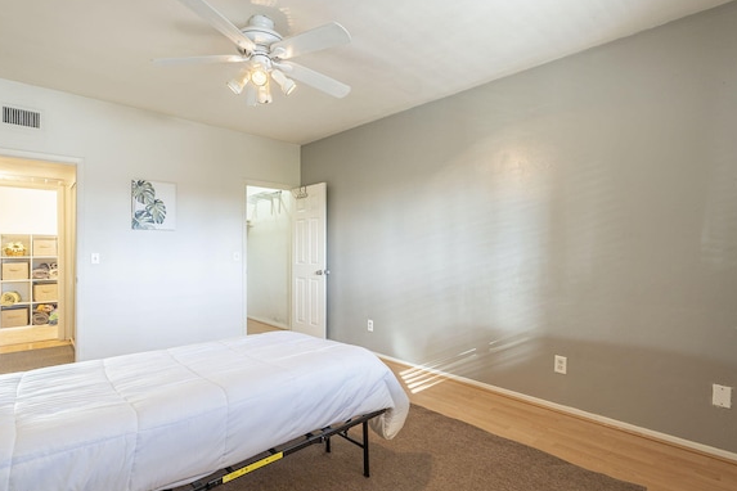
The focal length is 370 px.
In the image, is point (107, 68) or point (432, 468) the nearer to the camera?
point (432, 468)

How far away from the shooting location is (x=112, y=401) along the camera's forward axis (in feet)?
4.39

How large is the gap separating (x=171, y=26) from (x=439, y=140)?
2.36 m

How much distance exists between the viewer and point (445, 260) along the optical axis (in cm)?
359

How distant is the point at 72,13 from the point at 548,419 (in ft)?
13.5

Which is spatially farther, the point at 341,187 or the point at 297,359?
the point at 341,187

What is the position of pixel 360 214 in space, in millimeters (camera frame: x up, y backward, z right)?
(365, -4384, -98)

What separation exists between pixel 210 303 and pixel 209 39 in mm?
2763

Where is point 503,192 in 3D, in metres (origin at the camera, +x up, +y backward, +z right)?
(0.44, -3.20, 1.13)

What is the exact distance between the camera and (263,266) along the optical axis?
634 cm

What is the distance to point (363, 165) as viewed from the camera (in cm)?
435

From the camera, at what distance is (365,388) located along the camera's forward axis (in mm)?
1903

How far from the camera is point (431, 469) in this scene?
2.07 metres

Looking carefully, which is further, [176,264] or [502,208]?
[176,264]

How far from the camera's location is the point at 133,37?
2469 millimetres

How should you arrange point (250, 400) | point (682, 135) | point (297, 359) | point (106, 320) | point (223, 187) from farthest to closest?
point (223, 187) → point (106, 320) → point (682, 135) → point (297, 359) → point (250, 400)

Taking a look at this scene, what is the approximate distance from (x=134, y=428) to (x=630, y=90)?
334 cm

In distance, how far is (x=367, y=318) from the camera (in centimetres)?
432

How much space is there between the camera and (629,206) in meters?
2.60

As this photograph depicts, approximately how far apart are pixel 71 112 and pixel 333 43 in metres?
2.86

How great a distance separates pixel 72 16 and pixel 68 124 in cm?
148

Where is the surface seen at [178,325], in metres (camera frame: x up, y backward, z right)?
(-0.87, -3.94, -2.06)

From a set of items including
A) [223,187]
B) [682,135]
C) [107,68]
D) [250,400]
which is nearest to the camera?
[250,400]
